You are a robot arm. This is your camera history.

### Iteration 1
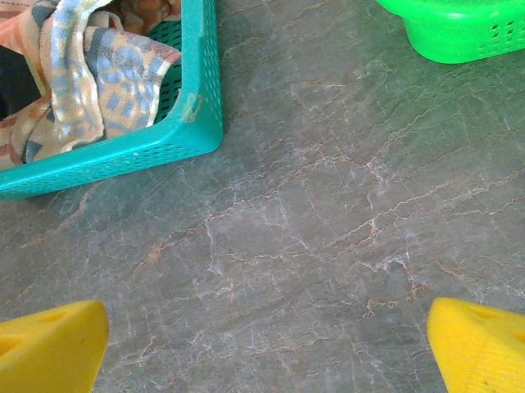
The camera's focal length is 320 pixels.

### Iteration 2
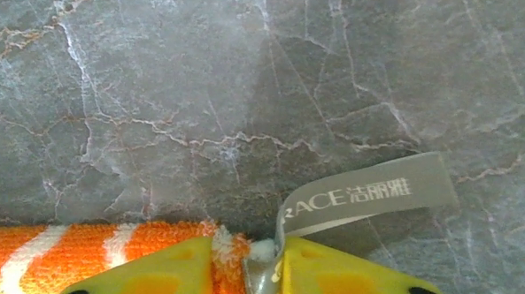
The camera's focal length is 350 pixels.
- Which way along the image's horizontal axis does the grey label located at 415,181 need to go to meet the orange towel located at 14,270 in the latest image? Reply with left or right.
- Left.
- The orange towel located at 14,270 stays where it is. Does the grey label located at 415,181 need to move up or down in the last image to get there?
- Down.
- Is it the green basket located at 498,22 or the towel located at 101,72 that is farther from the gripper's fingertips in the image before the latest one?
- The towel.
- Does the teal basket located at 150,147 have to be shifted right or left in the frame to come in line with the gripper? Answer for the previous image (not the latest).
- Right.
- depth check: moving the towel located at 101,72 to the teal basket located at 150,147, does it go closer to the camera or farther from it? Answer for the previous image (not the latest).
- Closer.
